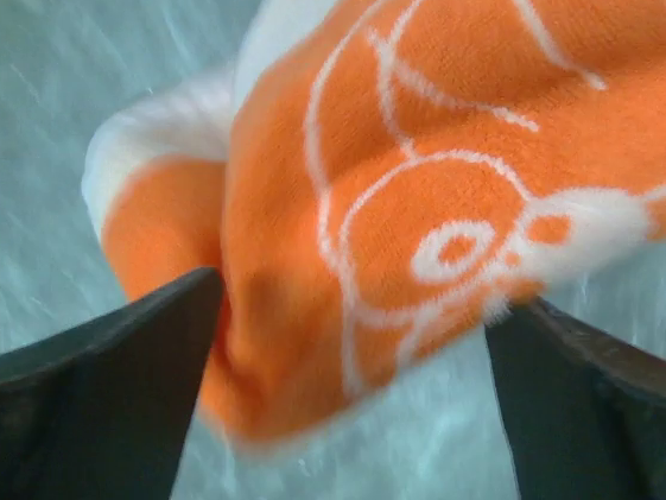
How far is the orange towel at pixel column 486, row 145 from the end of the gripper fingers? approximately 2.2 in
